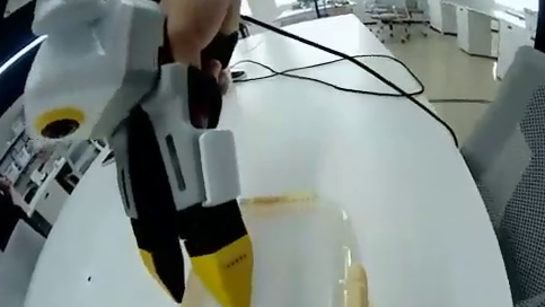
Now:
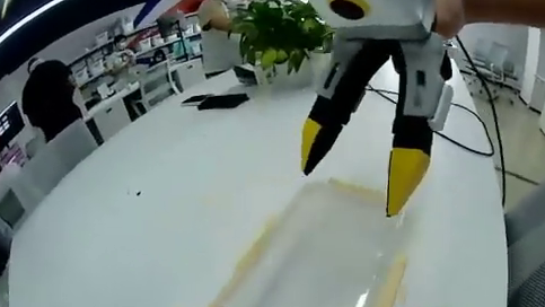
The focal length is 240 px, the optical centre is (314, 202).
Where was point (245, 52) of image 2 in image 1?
hidden
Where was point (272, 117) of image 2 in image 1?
hidden
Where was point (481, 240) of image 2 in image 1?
[444, 189]
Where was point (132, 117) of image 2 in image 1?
[69, 191]
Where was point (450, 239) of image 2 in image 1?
[410, 202]
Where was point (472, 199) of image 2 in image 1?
[417, 146]
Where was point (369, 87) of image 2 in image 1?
[273, 71]
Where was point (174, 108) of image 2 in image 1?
[98, 171]
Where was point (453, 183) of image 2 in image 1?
[390, 137]
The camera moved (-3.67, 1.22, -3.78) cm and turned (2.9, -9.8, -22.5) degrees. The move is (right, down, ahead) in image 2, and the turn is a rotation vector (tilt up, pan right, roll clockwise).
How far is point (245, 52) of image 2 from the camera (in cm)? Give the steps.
Match in image 1: hidden, so can't triangulate
Depth ~ 62.2 cm
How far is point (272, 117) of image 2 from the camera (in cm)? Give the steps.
Match in image 1: hidden, so can't triangulate
Depth ~ 52.5 cm
